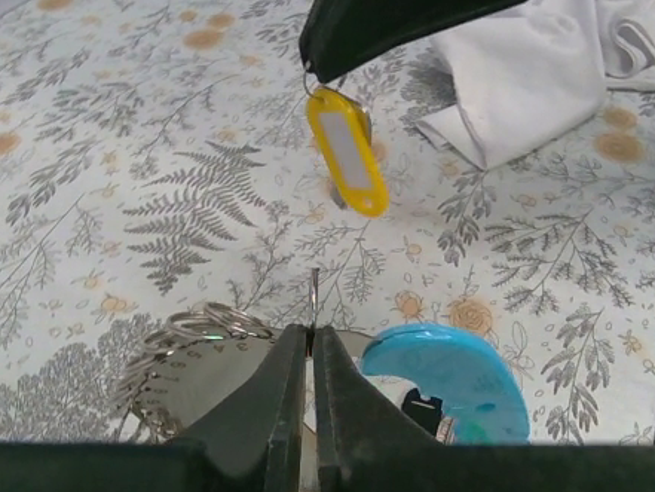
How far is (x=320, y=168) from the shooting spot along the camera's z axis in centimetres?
45.5

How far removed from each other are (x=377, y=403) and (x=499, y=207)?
0.356m

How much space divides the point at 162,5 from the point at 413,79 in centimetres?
30.4

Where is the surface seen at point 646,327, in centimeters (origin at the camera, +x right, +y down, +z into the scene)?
(19.6, 5.0, 35.3)

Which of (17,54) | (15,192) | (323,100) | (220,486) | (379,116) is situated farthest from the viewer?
(17,54)

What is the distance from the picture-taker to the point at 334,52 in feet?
0.562

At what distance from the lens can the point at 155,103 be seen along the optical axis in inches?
20.37

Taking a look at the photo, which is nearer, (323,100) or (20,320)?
(323,100)

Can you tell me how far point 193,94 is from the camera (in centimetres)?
52.5

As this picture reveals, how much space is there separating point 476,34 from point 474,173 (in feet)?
0.441

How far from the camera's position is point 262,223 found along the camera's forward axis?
1.364 ft

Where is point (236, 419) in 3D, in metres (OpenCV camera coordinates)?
(-0.013, 0.026, 0.085)

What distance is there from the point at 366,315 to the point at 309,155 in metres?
0.160

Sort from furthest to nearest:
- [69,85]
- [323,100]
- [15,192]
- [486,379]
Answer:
[69,85] > [15,192] > [323,100] > [486,379]

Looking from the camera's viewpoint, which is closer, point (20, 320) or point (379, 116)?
point (20, 320)

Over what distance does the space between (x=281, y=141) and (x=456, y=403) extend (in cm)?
34.0

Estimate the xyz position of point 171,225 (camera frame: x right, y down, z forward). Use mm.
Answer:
(-112, -15, 416)

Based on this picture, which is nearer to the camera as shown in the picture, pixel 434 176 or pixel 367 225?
pixel 367 225

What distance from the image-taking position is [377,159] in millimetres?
461

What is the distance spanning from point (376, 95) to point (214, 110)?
14.4 centimetres

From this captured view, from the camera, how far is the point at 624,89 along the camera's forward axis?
20.49 inches

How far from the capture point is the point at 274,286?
1.240 ft

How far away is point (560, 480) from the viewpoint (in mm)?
33
